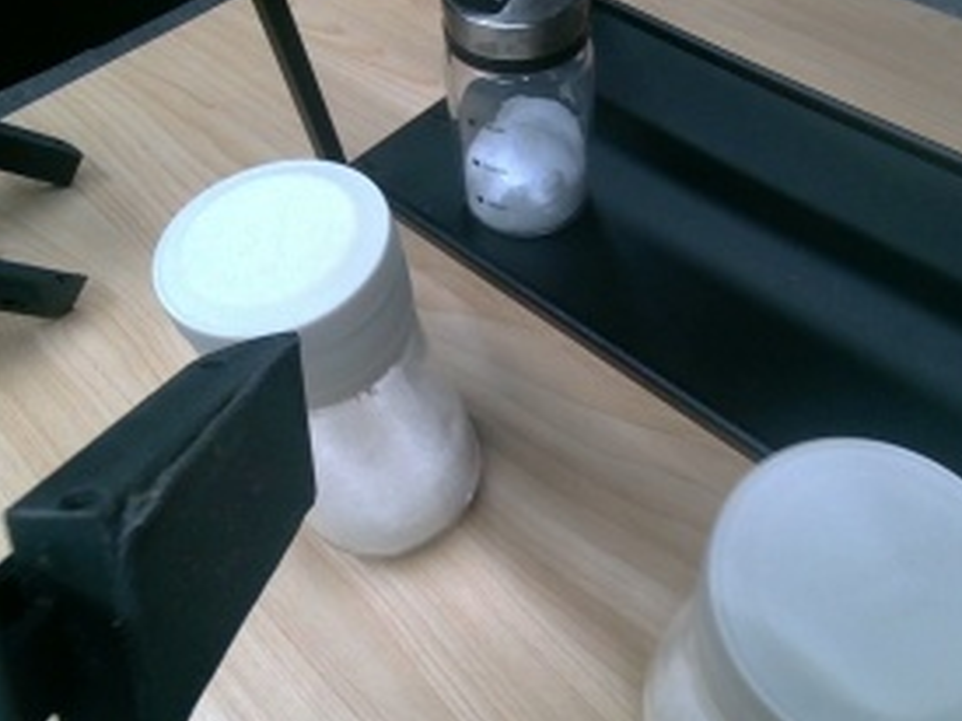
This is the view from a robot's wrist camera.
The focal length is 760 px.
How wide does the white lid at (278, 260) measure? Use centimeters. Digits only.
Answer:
5.1
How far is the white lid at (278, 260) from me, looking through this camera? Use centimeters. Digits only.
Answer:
17.2
